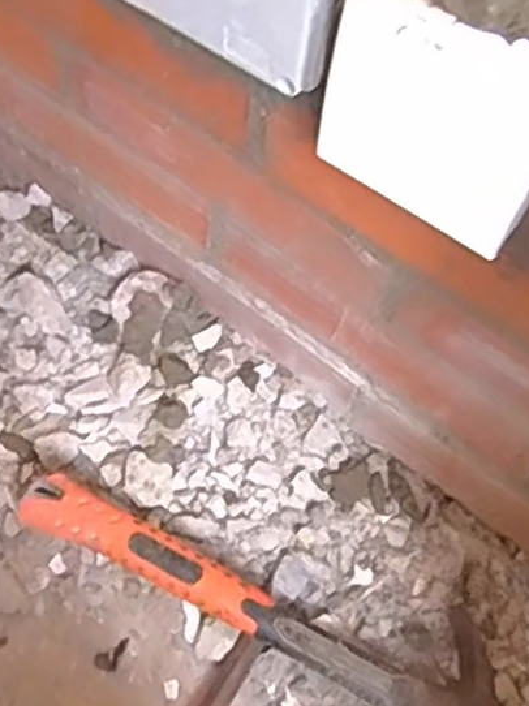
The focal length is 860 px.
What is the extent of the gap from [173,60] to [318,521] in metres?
0.305

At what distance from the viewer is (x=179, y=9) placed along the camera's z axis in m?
0.370

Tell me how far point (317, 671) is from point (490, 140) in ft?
1.189

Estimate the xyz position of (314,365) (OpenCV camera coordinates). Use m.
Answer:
(0.034, 0.008, 0.586)

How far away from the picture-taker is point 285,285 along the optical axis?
53.1 centimetres

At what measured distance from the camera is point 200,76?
0.416m

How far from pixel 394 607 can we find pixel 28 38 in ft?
1.385

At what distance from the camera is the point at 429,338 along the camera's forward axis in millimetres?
469

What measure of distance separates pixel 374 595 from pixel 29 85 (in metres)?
0.397

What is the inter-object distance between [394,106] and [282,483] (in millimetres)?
318

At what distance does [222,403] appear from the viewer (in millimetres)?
598

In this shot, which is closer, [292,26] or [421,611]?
[292,26]

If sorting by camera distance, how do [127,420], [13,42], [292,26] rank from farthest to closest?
[127,420] > [13,42] > [292,26]

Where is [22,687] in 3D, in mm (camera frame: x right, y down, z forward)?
(-148, 205, 523)

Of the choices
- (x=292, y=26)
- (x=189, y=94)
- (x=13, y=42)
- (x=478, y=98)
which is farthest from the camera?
(x=13, y=42)

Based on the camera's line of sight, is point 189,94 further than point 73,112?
No

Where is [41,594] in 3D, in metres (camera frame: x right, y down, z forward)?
(-0.144, 0.155, 0.548)

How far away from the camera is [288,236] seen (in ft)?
1.595

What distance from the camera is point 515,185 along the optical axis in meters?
0.307

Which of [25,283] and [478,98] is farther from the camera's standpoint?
[25,283]

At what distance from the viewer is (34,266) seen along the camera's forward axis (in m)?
0.632

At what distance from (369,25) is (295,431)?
34.2cm

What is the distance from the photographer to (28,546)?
558mm
